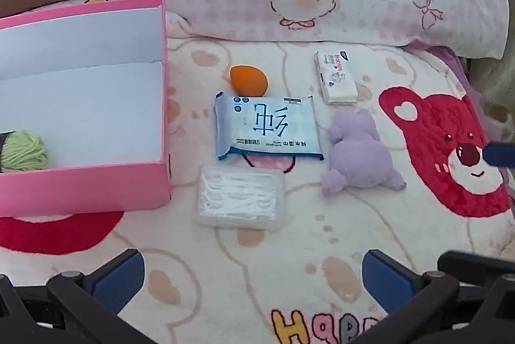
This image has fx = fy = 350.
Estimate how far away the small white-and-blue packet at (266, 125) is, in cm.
41.6
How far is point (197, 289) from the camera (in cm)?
32.5
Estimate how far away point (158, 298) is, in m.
0.314
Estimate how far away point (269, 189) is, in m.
0.360
